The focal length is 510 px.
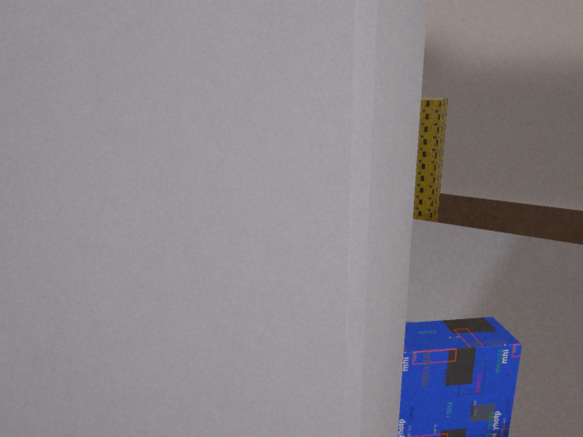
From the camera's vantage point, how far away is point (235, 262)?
0.284m

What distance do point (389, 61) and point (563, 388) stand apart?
76.2cm

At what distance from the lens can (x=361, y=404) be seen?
289mm

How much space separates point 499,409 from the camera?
60.7cm

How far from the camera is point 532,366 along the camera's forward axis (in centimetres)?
89.0

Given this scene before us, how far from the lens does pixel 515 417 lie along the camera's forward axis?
0.769 metres

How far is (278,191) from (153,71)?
0.091m

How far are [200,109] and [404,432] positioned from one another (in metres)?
0.484

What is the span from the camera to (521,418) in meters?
0.767

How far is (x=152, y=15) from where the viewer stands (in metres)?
0.255

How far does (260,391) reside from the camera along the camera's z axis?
30.5 cm

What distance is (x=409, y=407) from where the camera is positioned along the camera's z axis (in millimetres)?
589

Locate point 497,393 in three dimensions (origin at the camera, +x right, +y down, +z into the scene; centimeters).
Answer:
(23.2, 19.8, 59.9)

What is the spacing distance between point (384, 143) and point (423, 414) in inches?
16.68

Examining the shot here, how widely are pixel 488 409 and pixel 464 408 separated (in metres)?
0.029

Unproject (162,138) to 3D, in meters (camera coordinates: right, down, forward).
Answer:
(-0.070, -0.044, 0.275)

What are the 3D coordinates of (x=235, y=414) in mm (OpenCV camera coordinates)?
(-35, 122, 318)

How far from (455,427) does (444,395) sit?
0.048 m
